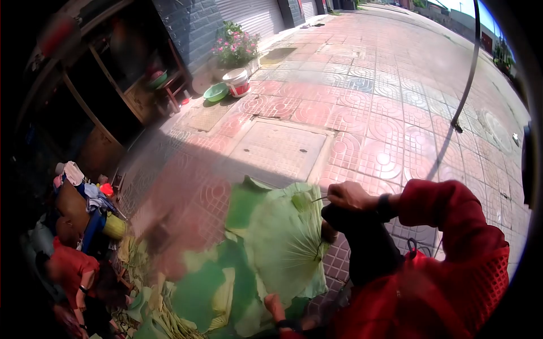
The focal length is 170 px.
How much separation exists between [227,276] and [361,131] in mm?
1337

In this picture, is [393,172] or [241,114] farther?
[241,114]

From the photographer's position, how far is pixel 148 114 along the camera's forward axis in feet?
7.096

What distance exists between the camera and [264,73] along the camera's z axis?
7.483ft

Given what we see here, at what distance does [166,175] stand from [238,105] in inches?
42.55

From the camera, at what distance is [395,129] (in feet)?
3.796

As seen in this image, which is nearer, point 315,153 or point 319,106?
point 315,153

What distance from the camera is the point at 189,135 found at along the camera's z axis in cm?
178.2

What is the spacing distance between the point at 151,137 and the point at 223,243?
2127 mm

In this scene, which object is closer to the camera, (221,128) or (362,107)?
(362,107)

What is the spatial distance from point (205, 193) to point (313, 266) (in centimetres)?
91.1

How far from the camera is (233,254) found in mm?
866

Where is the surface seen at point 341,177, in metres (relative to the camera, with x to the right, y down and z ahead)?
(0.434, 0.067, 1.026)

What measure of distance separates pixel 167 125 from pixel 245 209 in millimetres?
1902

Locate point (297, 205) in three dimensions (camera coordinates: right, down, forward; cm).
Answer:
(14.0, 21.0, 92.3)

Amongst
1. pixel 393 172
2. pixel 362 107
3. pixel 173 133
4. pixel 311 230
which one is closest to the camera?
pixel 311 230

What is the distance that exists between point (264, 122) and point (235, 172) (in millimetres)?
557

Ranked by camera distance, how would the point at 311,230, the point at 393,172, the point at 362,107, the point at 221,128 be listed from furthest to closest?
the point at 221,128 → the point at 362,107 → the point at 393,172 → the point at 311,230

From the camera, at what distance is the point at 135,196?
4.809 feet

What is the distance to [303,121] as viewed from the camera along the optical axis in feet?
4.615

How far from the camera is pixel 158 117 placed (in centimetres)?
214.7

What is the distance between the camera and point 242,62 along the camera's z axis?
2036 mm

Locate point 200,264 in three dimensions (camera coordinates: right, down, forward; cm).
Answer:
(-44.2, 60.1, 87.9)
